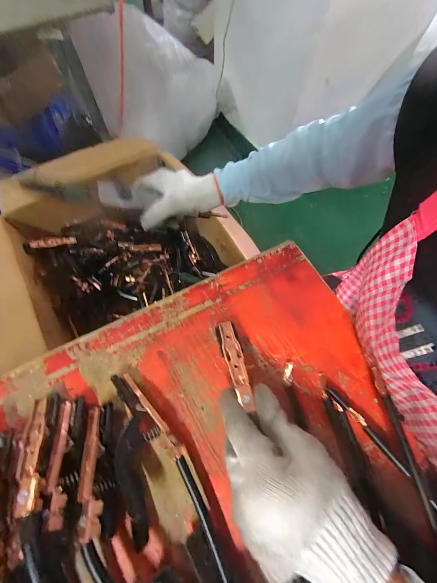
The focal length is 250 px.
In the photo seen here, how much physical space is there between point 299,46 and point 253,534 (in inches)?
51.53

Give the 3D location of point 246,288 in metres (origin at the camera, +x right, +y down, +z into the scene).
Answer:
(0.036, -0.004, 0.321)

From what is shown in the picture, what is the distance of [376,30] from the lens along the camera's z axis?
0.84 m

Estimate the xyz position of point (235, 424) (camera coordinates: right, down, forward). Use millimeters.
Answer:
(14, 107, 203)

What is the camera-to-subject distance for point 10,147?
5.057 feet

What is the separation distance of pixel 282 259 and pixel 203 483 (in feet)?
0.87

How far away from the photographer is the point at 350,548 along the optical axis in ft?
0.50

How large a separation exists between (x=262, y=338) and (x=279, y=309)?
0.04m

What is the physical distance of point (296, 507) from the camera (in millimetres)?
157

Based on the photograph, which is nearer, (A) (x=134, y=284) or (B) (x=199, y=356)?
(B) (x=199, y=356)

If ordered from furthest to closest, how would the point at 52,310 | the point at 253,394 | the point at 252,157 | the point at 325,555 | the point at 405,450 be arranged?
the point at 52,310 → the point at 252,157 → the point at 405,450 → the point at 253,394 → the point at 325,555

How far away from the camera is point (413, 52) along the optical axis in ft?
3.04

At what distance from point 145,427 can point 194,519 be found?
0.09m

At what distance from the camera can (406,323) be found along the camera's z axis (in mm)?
209

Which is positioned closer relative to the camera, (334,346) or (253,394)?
(253,394)

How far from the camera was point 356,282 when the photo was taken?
299 millimetres

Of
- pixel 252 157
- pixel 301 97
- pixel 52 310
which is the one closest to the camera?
pixel 252 157

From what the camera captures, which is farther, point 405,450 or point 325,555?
point 405,450

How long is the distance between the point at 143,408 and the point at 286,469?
14.3 centimetres

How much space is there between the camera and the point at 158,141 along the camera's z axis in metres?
1.34

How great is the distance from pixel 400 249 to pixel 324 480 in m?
0.19

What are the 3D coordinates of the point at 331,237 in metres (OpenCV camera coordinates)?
(0.470, -0.226, 1.049)

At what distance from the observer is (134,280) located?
2.017 feet
